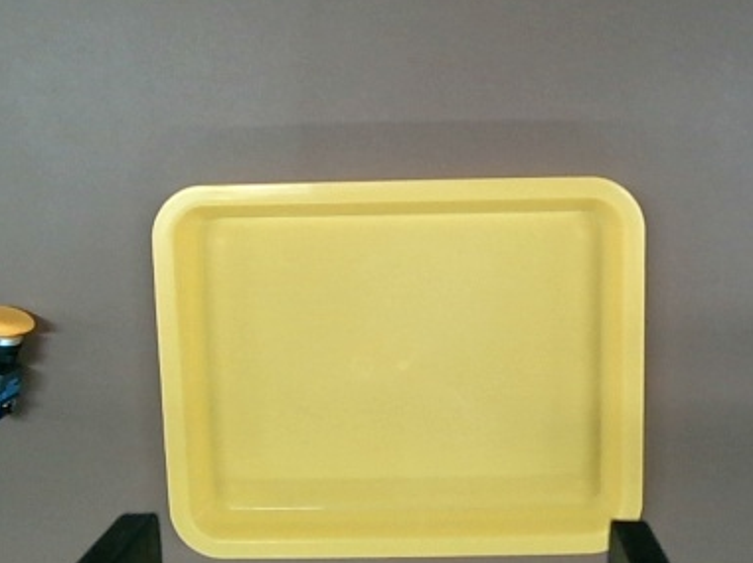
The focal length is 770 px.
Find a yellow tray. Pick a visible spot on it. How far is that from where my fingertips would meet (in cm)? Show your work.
Where the fingertips would meet: pixel (393, 538), depth ~ 16.4 cm
Yellow tray: pixel (398, 366), depth ~ 55.3 cm
Ahead = object depth - fingertip depth = 55.3 - 16.4 = 38.9 cm
Right of the fingertips ~ -2.2 cm
Down from the fingertips ~ 1.7 cm
Straight-line distance = sqrt(ahead**2 + right**2 + down**2) = sqrt(38.9**2 + (-2.2)**2 + 1.7**2) = 39.0 cm
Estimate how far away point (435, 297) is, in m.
0.55
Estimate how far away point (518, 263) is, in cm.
54.4
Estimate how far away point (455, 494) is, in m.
0.56
